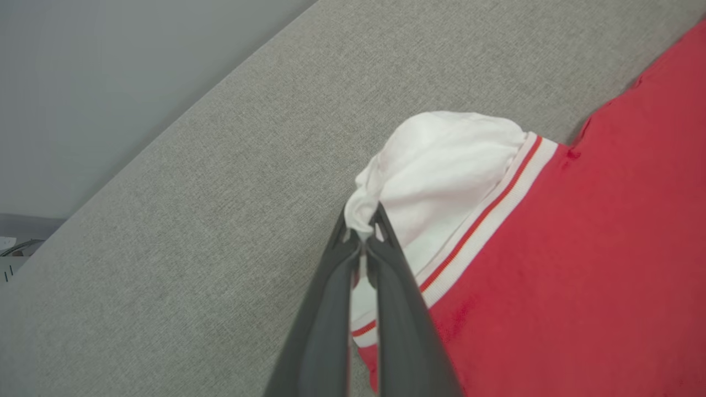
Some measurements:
what is distance of the spot at pixel (x=449, y=309) to the camera
Measure in cm. Number only.
14.9

Is the separation between the spot at pixel (x=607, y=356) and the camera under 6 centimetres?
nope

Please tell me the depth of the spot at pixel (x=540, y=133) as seen from the camera. Measure in cm. Number only.
17.2

What distance separates the spot at pixel (x=105, y=313) from the spot at pixel (x=87, y=359)? Measure in cm. Number only.
3.3

